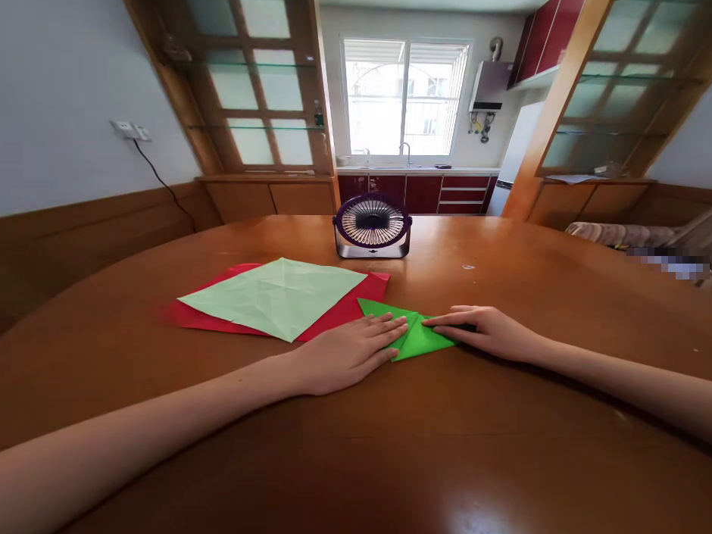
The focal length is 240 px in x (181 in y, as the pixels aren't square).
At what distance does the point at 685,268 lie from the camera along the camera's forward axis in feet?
3.894

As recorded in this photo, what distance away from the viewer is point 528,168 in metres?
1.650

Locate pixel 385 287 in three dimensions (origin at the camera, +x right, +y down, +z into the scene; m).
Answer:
(0.052, 0.047, 0.414)

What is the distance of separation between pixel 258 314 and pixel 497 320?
0.316 m

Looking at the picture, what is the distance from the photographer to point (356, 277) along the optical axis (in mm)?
454

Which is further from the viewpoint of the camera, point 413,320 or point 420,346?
point 413,320

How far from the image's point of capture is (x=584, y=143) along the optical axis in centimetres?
157.5

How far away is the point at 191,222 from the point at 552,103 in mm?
2460

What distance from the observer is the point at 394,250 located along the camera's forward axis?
552 mm

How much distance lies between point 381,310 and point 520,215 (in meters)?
1.881

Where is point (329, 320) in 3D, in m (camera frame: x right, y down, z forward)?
(-0.036, 0.101, 0.345)

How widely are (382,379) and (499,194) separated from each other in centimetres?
286.3

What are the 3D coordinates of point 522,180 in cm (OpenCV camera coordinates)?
(126.2, -87.4, 169.4)

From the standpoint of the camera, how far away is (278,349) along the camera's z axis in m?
0.305

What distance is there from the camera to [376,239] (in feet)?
1.701

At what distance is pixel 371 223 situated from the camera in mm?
507

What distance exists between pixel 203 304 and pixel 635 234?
2.099m

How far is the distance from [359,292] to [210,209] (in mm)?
1742

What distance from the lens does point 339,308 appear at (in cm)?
37.1
